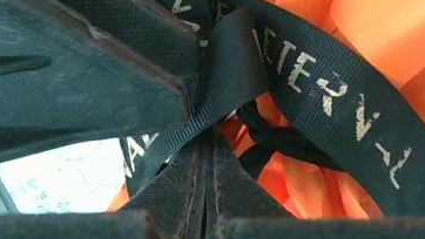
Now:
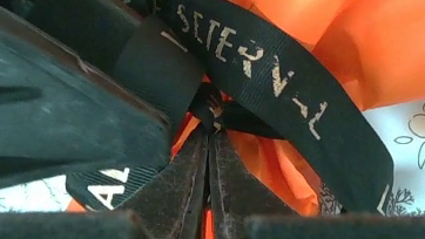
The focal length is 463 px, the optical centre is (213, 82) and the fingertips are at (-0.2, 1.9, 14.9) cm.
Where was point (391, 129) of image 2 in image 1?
out of view
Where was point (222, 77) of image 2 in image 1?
[295, 111]
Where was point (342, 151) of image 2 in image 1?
[419, 199]
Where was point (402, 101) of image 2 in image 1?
out of view
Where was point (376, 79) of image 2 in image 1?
out of view
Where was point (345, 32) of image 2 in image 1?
out of view
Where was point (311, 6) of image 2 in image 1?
[408, 40]
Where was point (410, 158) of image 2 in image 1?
out of view
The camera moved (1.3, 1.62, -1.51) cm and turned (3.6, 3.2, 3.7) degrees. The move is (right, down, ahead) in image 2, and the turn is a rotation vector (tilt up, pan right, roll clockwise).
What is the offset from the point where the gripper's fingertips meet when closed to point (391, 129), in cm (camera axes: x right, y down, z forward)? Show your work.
In image 1: out of view, so can't triangulate
Estimated depth: about 18.8 cm
Right of the camera = (x - centre x) * depth / focal length = (391 - 213) * 18.8 / 463 = 7.2 cm
Down from the camera = (y - centre y) * depth / focal length = (129 - 82) * 18.8 / 463 = 1.9 cm
Offset = (right, down, depth) - fingertips = (7.2, 1.9, 18.8) - (-0.2, 1.9, 14.9) = (7.4, 0.0, 3.9) cm
Would closing now pinch that exact spot? no
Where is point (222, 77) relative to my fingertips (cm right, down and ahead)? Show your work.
In image 1: (295, 111)
Lens distortion: small
With the camera's turn undone = (295, 111) rotated by (-3.6, -3.2, -3.7) degrees = (272, 135)
Shift in y = 135 - 77 = 58 px
Pixels from centre = 135 - 82 = 53 px
Depth = (focal length * move down - pixels from centre * move ahead) / shift = (463 * 1.62 - 53 * (-1.51)) / 58 = (750.06 - (-80.03)) / 58 = 830.09 / 58 = 14.3 cm
Right of the camera = (x - centre x) * depth / focal length = (222 - 213) * 14.3 / 463 = 0.3 cm
Down from the camera = (y - centre y) * depth / focal length = (77 - 82) * 14.3 / 463 = -0.2 cm
Offset = (right, down, depth) - fingertips = (0.3, -0.2, 14.3) - (-0.2, 1.9, 14.9) = (0.5, -2.1, -0.6) cm
Would closing now pinch that exact spot? no
